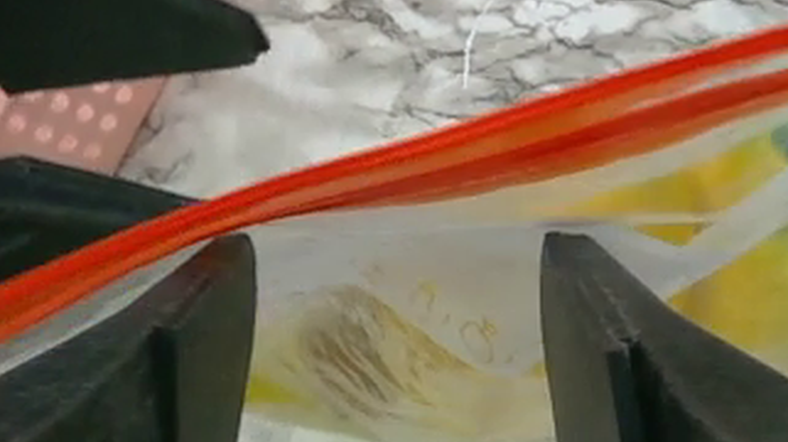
the orange zip strip at <587, 126> L-R distance from jaws	28 millimetres right
the orange zip strip at <587, 126> range from camera	138 millimetres
